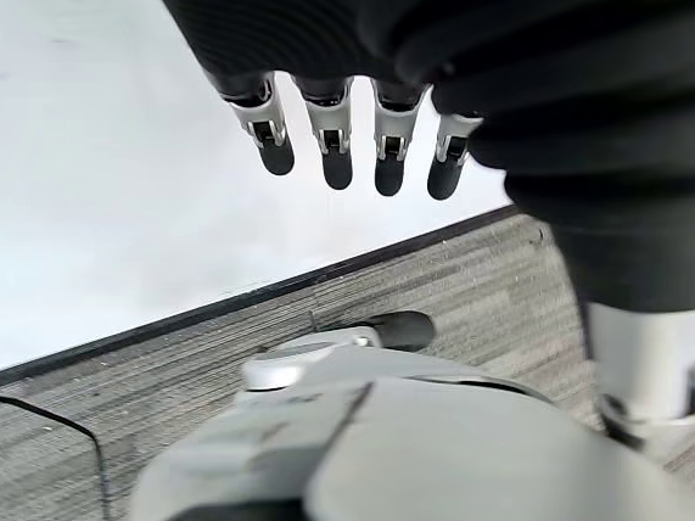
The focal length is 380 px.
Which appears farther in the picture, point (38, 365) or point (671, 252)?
point (38, 365)

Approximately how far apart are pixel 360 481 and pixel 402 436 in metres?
0.01

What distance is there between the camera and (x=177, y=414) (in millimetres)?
526

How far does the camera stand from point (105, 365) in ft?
1.74

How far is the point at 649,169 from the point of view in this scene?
0.131ft

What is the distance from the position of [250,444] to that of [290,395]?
0.03 m

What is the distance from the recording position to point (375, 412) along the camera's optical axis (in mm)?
98

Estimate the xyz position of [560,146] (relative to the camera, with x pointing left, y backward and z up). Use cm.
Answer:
(-2.5, -4.4, 1.3)

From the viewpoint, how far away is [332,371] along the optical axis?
0.484 ft

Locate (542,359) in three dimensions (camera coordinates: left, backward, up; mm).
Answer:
(-339, -644, -173)

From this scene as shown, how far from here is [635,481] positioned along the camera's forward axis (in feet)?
0.23

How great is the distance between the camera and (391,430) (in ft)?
0.29

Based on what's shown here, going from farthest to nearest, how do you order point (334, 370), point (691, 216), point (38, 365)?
1. point (38, 365)
2. point (334, 370)
3. point (691, 216)

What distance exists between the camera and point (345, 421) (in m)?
0.10

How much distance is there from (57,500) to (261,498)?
1.937 ft

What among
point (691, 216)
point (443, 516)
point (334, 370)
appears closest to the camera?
point (691, 216)

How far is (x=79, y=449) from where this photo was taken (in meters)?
0.50

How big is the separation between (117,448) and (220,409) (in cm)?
13.5

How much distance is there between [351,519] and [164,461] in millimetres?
74

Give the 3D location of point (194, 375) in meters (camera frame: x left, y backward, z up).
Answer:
(0.216, -0.542, -0.163)

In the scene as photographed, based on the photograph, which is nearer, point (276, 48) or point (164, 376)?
point (276, 48)

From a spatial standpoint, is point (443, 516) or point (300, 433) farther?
point (300, 433)
